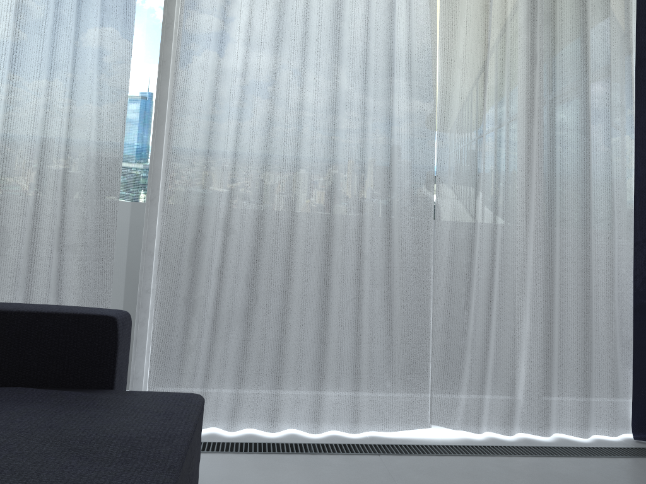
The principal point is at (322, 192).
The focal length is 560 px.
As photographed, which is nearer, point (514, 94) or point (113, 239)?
point (113, 239)

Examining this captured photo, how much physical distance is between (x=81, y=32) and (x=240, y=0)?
663 mm

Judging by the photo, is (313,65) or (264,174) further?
(313,65)

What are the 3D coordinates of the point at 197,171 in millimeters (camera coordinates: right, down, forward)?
(-511, -84, 2262)

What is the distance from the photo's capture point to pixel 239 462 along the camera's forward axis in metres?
1.86

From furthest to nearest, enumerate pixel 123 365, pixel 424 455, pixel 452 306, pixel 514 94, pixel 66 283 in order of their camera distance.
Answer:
pixel 514 94
pixel 452 306
pixel 66 283
pixel 424 455
pixel 123 365

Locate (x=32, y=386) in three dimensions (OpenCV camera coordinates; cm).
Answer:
(-80, 53, 153)

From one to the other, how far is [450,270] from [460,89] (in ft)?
2.62

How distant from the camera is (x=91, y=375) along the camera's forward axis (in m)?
1.55

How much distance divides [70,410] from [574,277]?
78.8 inches

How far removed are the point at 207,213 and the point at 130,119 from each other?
22.7 inches

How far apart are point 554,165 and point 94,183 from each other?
6.36 ft

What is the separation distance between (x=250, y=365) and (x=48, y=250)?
925mm

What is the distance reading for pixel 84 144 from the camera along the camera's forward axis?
2.27 metres

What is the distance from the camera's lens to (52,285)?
2196mm

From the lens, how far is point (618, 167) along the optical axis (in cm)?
251

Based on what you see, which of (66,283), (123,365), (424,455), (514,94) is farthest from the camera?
(514,94)

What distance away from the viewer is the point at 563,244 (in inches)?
96.0

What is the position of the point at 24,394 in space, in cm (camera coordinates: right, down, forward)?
(-72, 49, 135)

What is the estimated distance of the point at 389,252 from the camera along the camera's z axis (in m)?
2.26

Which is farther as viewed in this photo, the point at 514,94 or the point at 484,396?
the point at 514,94

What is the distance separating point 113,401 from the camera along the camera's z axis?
1378 millimetres

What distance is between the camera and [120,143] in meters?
2.27
